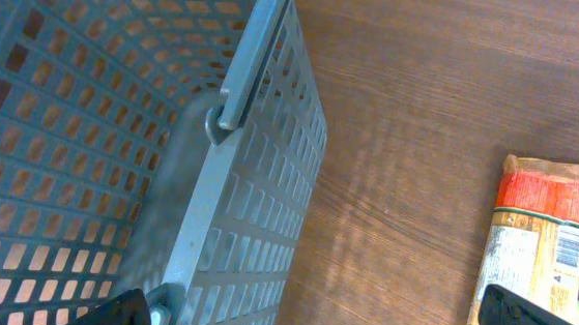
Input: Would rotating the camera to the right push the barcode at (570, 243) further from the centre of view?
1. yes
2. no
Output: 2
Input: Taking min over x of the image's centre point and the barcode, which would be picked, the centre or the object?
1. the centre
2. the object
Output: 1
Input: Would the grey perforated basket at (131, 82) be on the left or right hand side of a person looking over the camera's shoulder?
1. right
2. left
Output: 2
